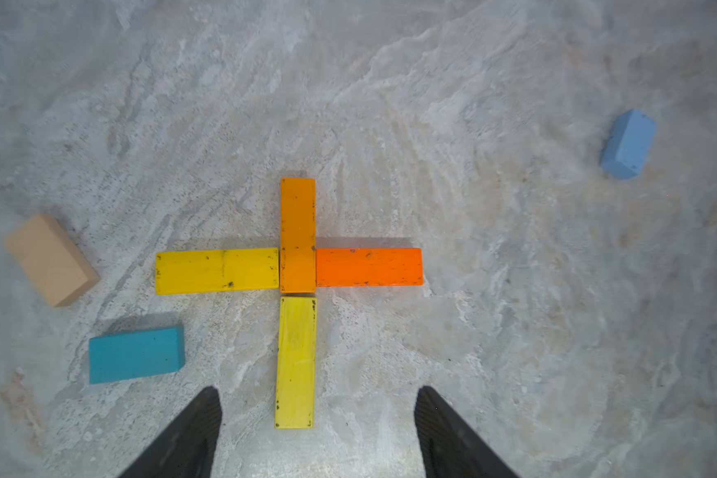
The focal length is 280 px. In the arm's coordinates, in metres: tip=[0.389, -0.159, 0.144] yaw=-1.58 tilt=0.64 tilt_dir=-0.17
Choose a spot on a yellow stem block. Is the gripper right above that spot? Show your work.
Yellow stem block: at (294, 360)
Where the gripper would land: (302, 336)
Gap right in the image ≈ -0.006 m
Gap up in the image ≈ -0.016 m
Image right, in the arm's axes = (cos(yaw), sin(yaw)) = (cos(-1.58), sin(-1.58)) = (-0.009, -1.000)
Image up, in the arm's axes = (-sin(yaw), cos(yaw)) = (1.000, -0.009)
Move = gap right · image right + gap up · image up = -0.006 · (-0.009, -1.000) + (-0.016) · (1.000, -0.009) = (-0.016, 0.006) m
Goal = tip + move = (0.389, -0.159) + (-0.016, 0.006) = (0.373, -0.153) m
Distance to move = √((-0.016)² + 0.006²) = 0.017 m
Lined up (within 0.02 m)? 0.017 < 0.02, so yes
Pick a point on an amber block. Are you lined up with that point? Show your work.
Amber block: at (297, 235)
Where the gripper would land: (302, 336)
Gap right in the image ≈ -0.005 m
Gap up in the image ≈ 0.073 m
Image right, in the arm's axes = (cos(yaw), sin(yaw)) = (cos(-1.58), sin(-1.58)) = (-0.009, -1.000)
Image up, in the arm's axes = (-sin(yaw), cos(yaw)) = (1.000, -0.009)
Move = gap right · image right + gap up · image up = -0.005 · (-0.009, -1.000) + 0.073 · (1.000, -0.009) = (0.073, 0.004) m
Goal = tip + move = (0.389, -0.159) + (0.073, 0.004) = (0.462, -0.155) m
Distance to move = √(0.073² + 0.004²) = 0.073 m
Lined up (within 0.02 m)? 0.073 ≥ 0.02, so no
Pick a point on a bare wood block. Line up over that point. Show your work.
Bare wood block: at (51, 259)
Where the gripper would land: (302, 336)
Gap right in the image ≈ -0.178 m
Gap up in the image ≈ 0.054 m
Image right, in the arm's axes = (cos(yaw), sin(yaw)) = (cos(-1.58), sin(-1.58)) = (-0.009, -1.000)
Image up, in the arm's axes = (-sin(yaw), cos(yaw)) = (1.000, -0.009)
Move = gap right · image right + gap up · image up = -0.178 · (-0.009, -1.000) + 0.054 · (1.000, -0.009) = (0.056, 0.178) m
Goal = tip + move = (0.389, -0.159) + (0.056, 0.178) = (0.445, 0.019) m
Distance to move = √(0.056² + 0.178²) = 0.187 m
Lined up to begin with (within 0.02 m)? 0.187 ≥ 0.02, so no
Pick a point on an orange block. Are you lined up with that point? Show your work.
Orange block: at (369, 267)
Where the gripper would land: (302, 336)
Gap right in the image ≈ 0.054 m
Gap up in the image ≈ 0.049 m
Image right, in the arm's axes = (cos(yaw), sin(yaw)) = (cos(-1.58), sin(-1.58)) = (-0.009, -1.000)
Image up, in the arm's axes = (-sin(yaw), cos(yaw)) = (1.000, -0.009)
Move = gap right · image right + gap up · image up = 0.054 · (-0.009, -1.000) + 0.049 · (1.000, -0.009) = (0.049, -0.054) m
Goal = tip + move = (0.389, -0.159) + (0.049, -0.054) = (0.438, -0.213) m
Distance to move = √(0.049² + (-0.054)²) = 0.073 m
Lined up (within 0.02 m)? 0.073 ≥ 0.02, so no
